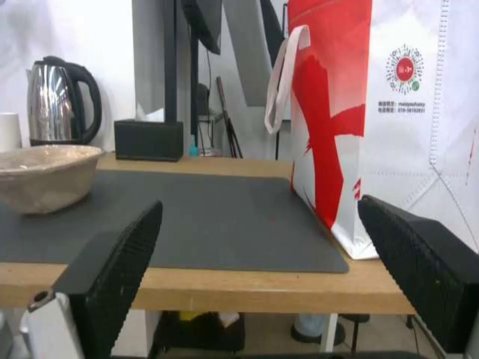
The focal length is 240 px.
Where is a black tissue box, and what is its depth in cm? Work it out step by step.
Pixel: (148, 141)
Edges: (114, 139), (183, 142)
Apparent size = √((183 - 114)² + (142 - 139)²) = 69 px
Actual size ≈ 21.8 cm
Depth = focal length · actual size / apparent size = 240 · 21.8 / 69 = 75.8 cm
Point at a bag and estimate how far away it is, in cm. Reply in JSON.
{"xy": [381, 73], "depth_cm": 29.4}
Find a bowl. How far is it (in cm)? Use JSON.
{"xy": [44, 178], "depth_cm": 35.7}
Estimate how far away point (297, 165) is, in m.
0.455
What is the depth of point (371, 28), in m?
0.290
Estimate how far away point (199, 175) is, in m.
0.682
